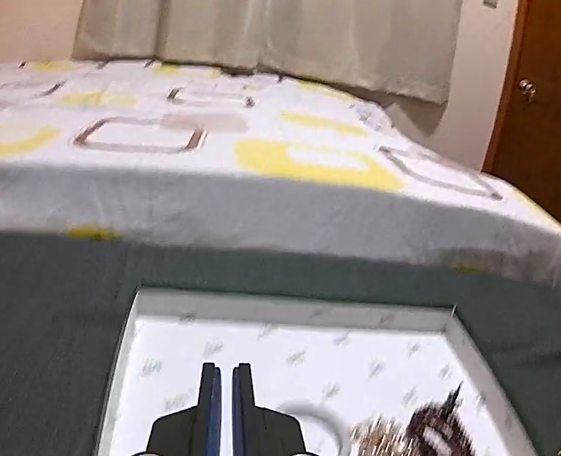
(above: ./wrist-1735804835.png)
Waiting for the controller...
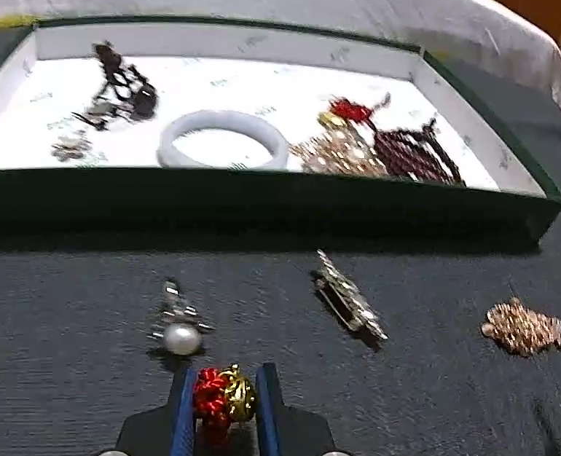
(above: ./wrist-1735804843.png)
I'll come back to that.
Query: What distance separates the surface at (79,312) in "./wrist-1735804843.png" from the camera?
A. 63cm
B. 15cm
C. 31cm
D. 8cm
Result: B. 15cm
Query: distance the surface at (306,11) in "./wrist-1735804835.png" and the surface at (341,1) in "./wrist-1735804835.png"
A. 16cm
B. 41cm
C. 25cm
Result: A. 16cm
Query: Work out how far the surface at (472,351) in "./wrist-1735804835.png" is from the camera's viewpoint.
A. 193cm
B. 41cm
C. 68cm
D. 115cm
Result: B. 41cm
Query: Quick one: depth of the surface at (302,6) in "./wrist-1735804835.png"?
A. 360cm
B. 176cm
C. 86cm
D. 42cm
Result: B. 176cm
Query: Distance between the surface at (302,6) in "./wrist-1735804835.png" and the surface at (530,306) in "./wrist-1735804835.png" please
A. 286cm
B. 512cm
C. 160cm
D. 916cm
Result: C. 160cm
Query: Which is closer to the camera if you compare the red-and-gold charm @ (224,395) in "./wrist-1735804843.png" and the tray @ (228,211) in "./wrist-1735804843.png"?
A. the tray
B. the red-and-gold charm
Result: B. the red-and-gold charm
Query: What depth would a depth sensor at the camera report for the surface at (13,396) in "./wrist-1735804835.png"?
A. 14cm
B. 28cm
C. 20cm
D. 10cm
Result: B. 28cm
